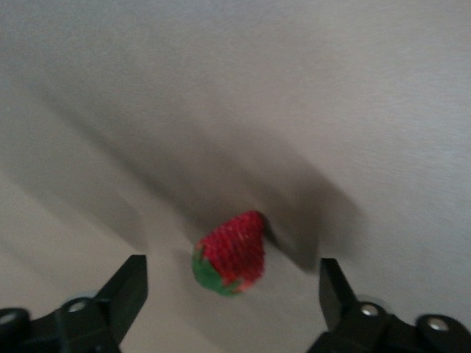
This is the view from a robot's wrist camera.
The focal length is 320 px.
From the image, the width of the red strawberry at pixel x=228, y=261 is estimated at 1.2 inches.
